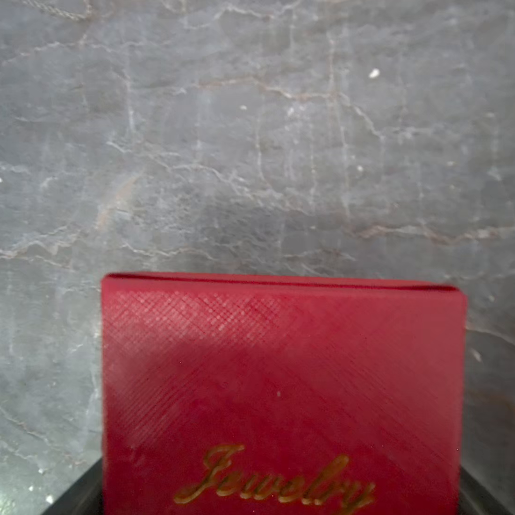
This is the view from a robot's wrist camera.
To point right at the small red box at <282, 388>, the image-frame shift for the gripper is up.
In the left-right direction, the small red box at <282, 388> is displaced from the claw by 2 mm right.
